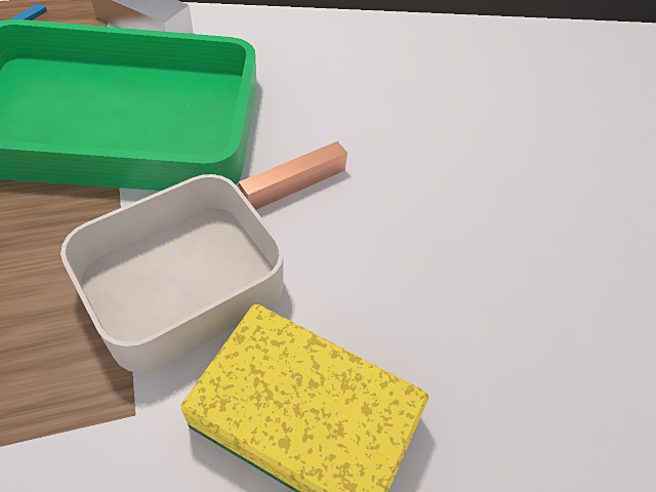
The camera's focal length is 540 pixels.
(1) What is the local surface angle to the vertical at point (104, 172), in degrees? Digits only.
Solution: 0
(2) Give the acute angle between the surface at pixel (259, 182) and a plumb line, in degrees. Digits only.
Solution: 89
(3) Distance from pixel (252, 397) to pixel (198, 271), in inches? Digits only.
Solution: 3.8
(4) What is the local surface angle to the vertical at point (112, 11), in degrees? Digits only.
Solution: 0
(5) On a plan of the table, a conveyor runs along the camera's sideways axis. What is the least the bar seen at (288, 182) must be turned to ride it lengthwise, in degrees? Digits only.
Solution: 34
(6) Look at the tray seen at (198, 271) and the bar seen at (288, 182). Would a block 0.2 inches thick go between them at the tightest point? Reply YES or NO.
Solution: YES
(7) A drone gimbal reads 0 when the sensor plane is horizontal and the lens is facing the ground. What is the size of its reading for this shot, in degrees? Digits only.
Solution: 36
